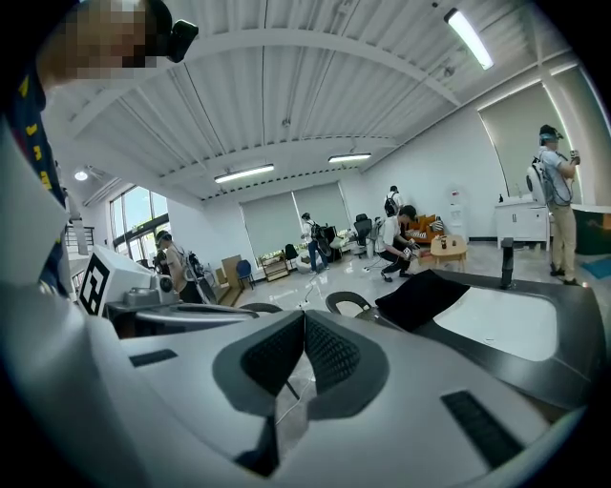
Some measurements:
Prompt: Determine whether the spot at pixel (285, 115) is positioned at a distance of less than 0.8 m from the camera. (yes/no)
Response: no

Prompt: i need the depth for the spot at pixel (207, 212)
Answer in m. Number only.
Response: 3.96

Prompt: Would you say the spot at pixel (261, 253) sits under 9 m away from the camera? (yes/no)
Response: yes

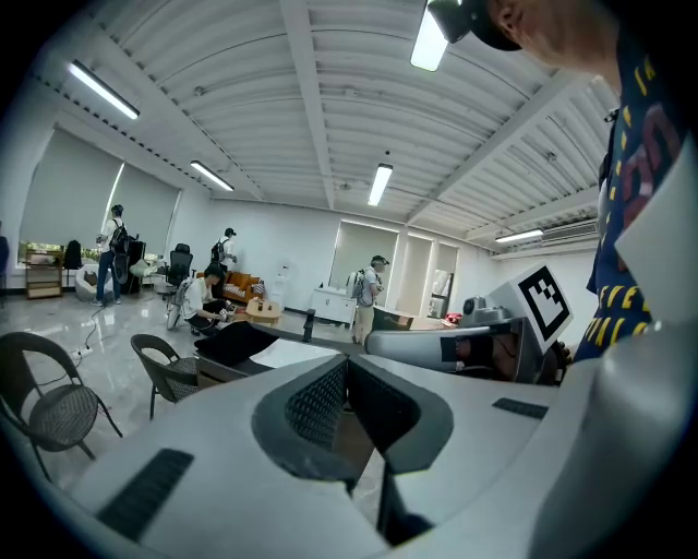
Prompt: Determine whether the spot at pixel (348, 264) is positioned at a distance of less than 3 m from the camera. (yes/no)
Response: no

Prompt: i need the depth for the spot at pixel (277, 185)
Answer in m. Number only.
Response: 3.44

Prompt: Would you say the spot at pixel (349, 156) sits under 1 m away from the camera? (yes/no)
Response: no

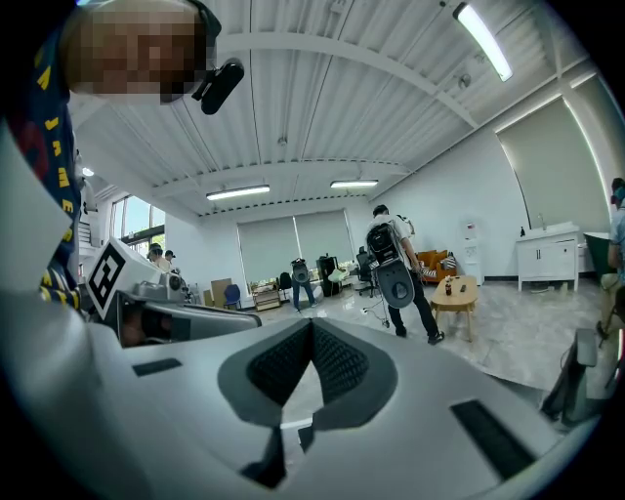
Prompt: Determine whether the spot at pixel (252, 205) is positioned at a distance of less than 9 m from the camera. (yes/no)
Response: yes

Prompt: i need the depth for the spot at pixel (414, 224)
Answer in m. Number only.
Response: 3.41

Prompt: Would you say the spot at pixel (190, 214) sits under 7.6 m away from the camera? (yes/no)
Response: yes

